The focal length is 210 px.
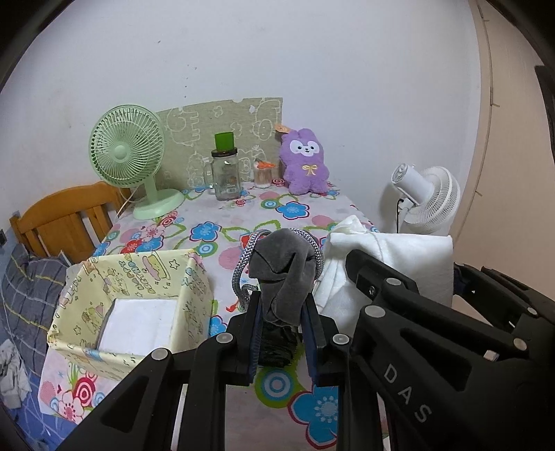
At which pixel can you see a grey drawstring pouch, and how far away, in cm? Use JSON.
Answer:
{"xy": [283, 267], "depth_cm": 10.4}

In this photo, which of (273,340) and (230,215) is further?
(230,215)

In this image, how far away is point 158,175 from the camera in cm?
62.8

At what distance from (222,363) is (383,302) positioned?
65 mm

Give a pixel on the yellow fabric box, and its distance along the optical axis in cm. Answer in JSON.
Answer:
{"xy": [139, 278], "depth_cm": 26.3}

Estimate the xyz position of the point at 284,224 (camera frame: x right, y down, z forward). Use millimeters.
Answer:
(10, -40, 480)

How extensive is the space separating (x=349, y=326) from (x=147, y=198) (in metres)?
0.675

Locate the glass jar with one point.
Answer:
(226, 175)

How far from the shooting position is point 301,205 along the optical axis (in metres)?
0.557

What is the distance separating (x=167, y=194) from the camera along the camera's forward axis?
0.594 m

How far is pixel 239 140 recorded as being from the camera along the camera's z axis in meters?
0.628

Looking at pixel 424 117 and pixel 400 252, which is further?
pixel 424 117

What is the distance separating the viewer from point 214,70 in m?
0.469

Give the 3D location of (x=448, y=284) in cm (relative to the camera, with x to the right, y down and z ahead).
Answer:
(9.4, 2.3, 9.0)

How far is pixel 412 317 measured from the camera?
62 millimetres

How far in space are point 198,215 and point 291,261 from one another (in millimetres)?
479

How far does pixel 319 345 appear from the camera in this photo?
0.071m

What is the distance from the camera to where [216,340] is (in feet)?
0.245

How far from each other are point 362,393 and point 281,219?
46.2 cm

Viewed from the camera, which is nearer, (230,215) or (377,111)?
(230,215)
